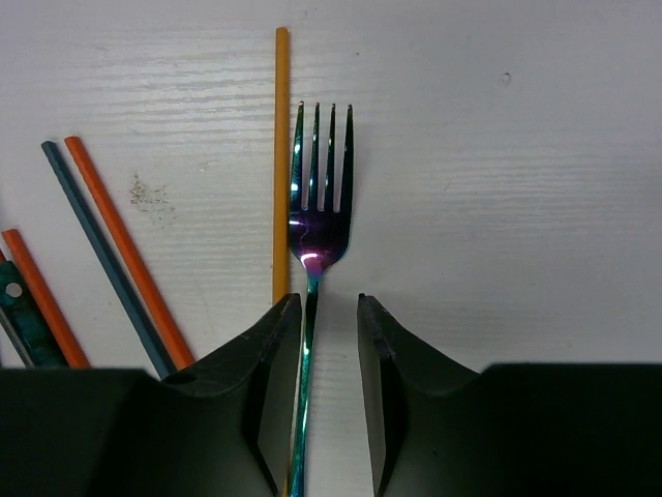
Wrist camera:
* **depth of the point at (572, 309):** 0.155 meters.
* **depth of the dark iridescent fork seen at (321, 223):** 0.153 meters.
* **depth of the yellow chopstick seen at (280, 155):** 0.150 meters.
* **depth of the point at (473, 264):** 0.154 meters.
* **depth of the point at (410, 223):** 0.153 meters.
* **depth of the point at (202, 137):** 0.152 meters.
